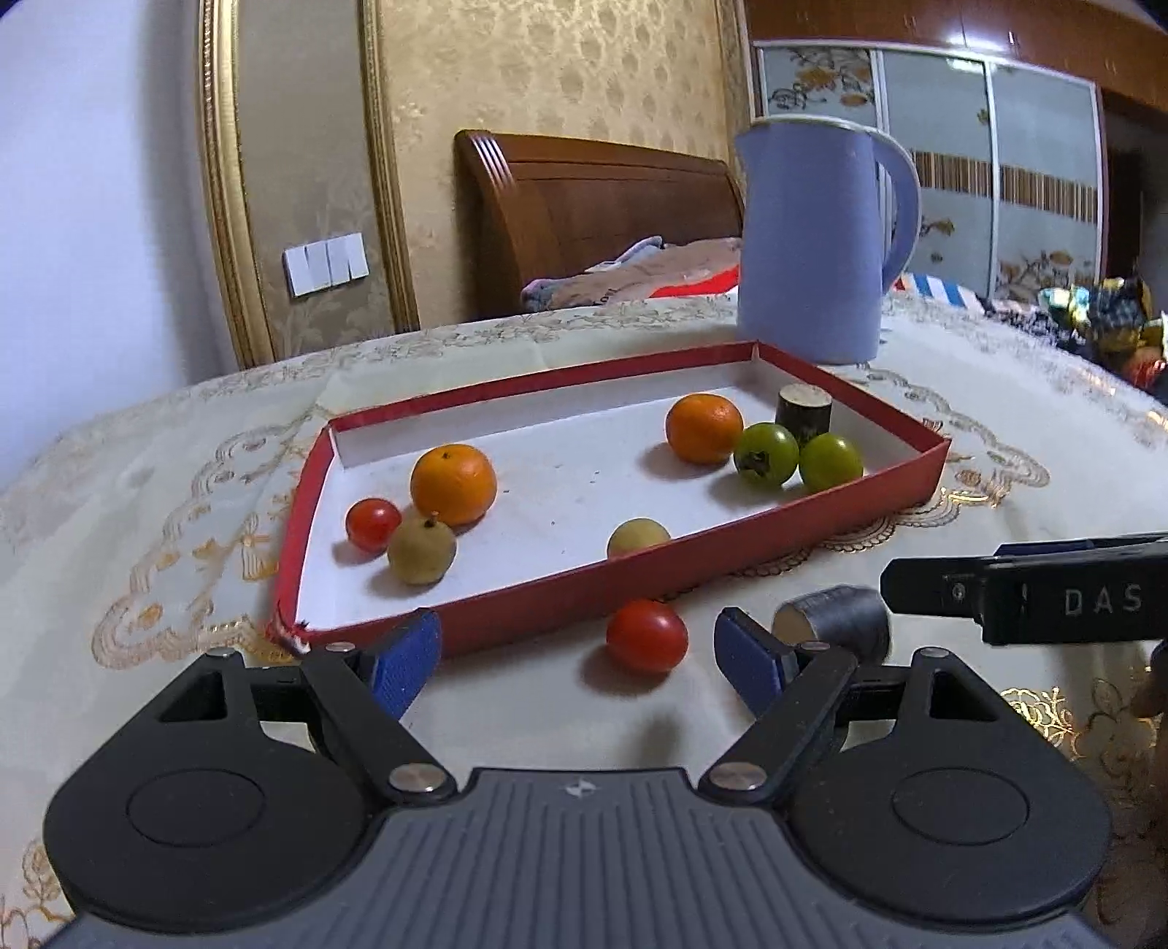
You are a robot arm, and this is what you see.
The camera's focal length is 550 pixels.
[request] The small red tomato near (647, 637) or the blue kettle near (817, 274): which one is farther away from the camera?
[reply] I'd go with the blue kettle.
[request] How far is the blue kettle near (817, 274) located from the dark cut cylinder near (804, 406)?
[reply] ~221mm
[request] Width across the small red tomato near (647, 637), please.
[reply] 28mm or so.
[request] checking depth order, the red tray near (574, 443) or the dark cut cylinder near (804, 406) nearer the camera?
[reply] The dark cut cylinder is the nearer one.
